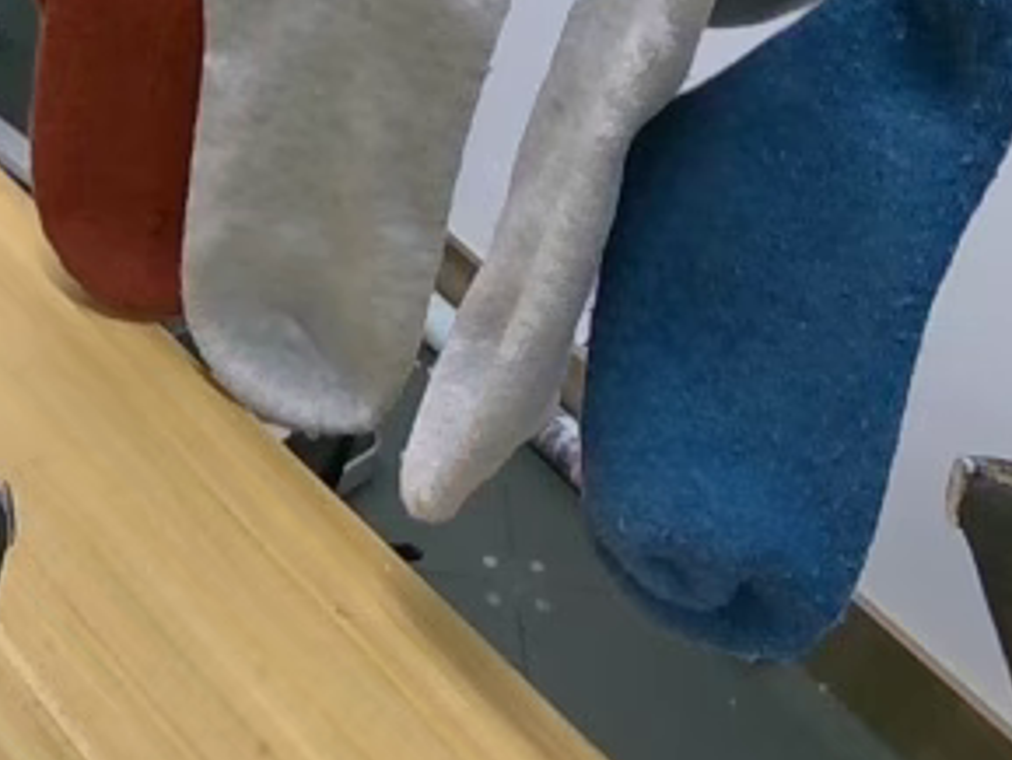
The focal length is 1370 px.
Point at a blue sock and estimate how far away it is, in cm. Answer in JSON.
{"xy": [803, 197], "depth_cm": 28.6}
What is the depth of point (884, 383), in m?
0.290
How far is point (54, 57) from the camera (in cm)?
40.4
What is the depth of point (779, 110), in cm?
28.6
